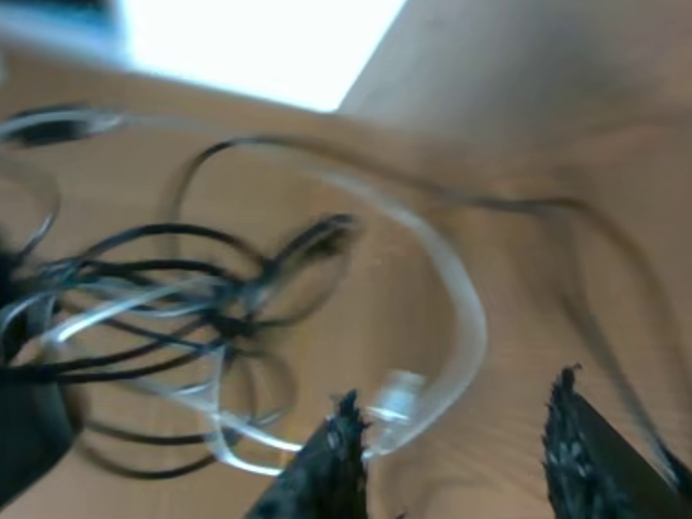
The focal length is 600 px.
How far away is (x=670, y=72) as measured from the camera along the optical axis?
244 millimetres

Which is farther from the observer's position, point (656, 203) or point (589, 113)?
point (589, 113)

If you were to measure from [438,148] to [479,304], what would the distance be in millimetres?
176

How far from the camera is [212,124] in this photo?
107.5cm

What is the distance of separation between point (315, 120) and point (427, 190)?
0.629m

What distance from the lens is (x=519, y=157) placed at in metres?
0.373

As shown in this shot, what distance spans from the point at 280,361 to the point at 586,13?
2.707ft

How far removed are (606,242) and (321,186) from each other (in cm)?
83.7

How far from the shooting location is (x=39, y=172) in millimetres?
1002

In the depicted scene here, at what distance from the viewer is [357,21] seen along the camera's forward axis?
0.819 metres

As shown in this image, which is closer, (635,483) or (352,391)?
(635,483)

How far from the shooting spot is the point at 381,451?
56.9cm

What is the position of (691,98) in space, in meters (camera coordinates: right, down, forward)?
(0.146, -0.068, 0.231)

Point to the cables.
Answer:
(166,308)

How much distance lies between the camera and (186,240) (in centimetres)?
103.8

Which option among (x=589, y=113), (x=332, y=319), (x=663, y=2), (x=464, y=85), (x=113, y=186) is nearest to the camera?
(x=663, y=2)

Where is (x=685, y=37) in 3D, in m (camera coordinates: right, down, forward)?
(0.148, -0.097, 0.238)

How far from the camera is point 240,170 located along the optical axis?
1.075 meters
